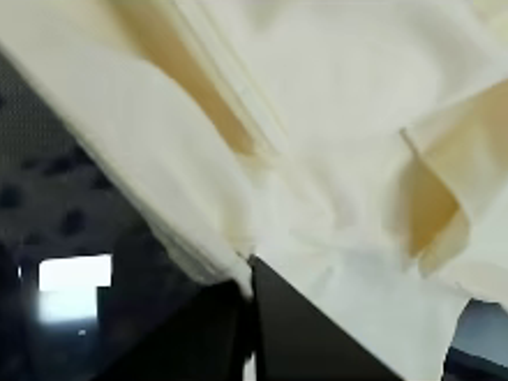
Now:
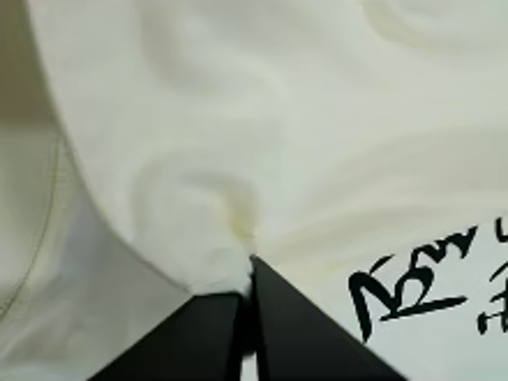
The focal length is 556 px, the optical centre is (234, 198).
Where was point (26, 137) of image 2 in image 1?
out of view
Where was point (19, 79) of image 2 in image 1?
out of view
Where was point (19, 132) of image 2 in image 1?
out of view
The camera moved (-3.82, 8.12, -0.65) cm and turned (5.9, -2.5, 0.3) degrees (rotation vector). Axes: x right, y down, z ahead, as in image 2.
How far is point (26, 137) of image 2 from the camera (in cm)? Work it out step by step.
Match in image 1: out of view, so can't triangulate
Depth by eye: about 17.4 cm
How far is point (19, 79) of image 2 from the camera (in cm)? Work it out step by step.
Match in image 1: out of view, so can't triangulate
Depth by eye: about 16.7 cm
